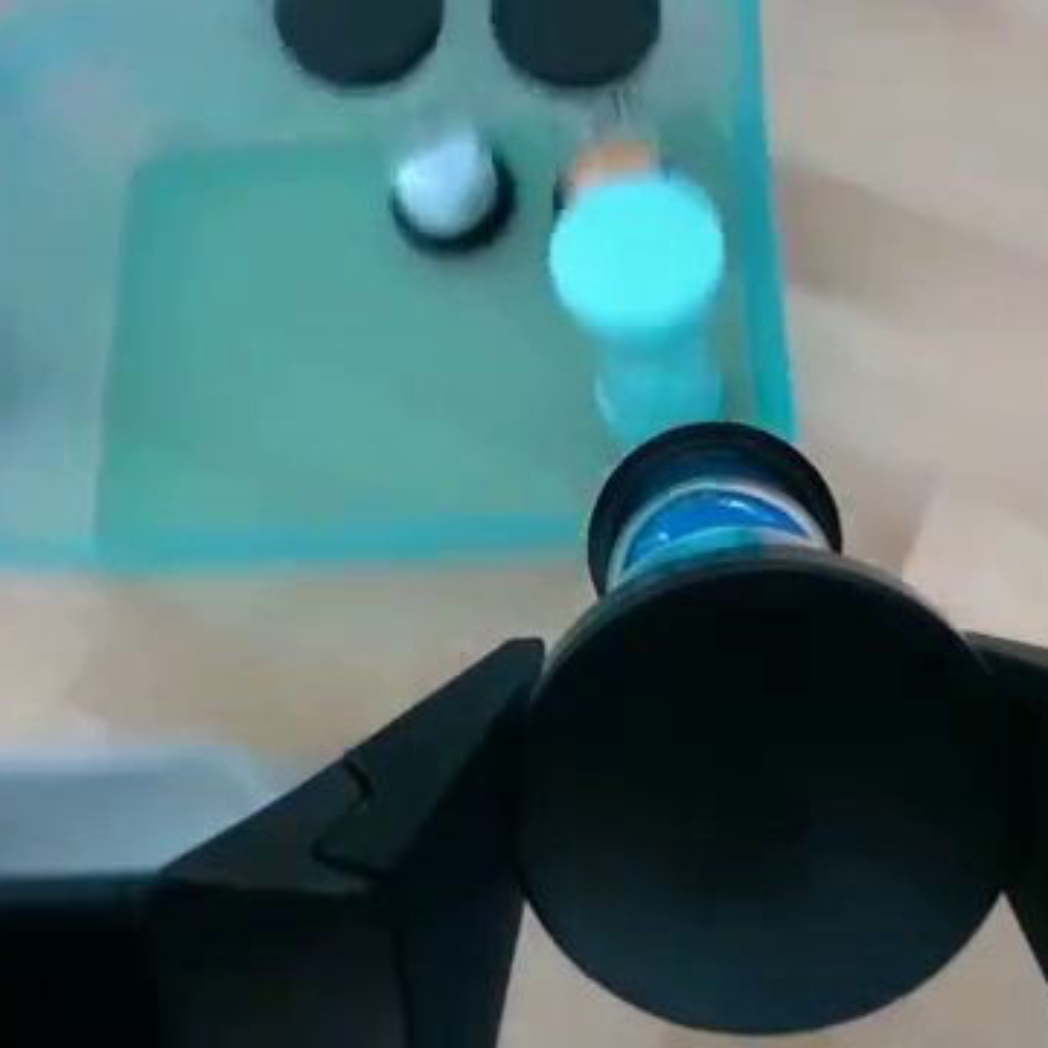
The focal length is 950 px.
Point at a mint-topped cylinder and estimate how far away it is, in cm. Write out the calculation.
Pixel: (644, 269)
Edges: (576, 321), (724, 270)
Size in the image = sqrt((724 - 576)^2 + (321 - 270)^2) = 157 px
Real size: about 3.9 cm
Distance = focal length * real size / size in the image = 950 * 3.9 / 157 = 23.6 cm
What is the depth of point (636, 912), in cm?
8.6
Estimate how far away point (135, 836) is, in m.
0.306
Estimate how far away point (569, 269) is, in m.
0.235
